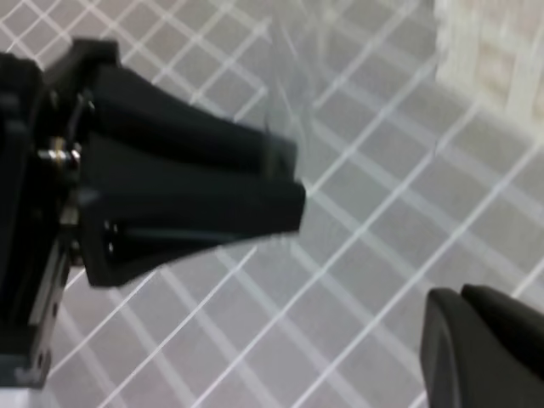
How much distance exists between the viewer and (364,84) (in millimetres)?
386

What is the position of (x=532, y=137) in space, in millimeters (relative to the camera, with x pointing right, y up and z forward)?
(169, 51, 326)

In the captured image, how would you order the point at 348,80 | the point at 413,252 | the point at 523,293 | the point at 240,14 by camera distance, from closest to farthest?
the point at 523,293 < the point at 413,252 < the point at 348,80 < the point at 240,14

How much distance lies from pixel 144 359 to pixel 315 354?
11.9 cm

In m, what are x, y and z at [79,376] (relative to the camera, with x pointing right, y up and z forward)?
(-0.128, -0.111, 0.365)

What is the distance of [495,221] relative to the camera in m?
0.320

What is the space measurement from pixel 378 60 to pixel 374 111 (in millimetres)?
44

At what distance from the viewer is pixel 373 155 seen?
362 millimetres

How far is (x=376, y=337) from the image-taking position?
1.036ft

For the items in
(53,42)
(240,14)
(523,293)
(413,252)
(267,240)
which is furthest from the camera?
(53,42)

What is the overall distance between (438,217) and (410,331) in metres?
0.075

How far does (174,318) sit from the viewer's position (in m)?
0.360

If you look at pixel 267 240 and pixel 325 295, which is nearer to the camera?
pixel 325 295

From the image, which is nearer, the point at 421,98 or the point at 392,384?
the point at 392,384

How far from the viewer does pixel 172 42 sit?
1.519 feet

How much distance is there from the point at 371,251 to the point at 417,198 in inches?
1.83

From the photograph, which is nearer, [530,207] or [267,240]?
[530,207]

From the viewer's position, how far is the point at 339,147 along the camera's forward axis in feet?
1.223

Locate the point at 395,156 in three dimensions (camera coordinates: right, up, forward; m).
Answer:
(0.091, 0.042, 0.357)

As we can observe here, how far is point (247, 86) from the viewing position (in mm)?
419

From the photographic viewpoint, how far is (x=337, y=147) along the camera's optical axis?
374mm

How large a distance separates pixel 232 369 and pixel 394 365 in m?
0.102

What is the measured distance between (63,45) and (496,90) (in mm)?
396
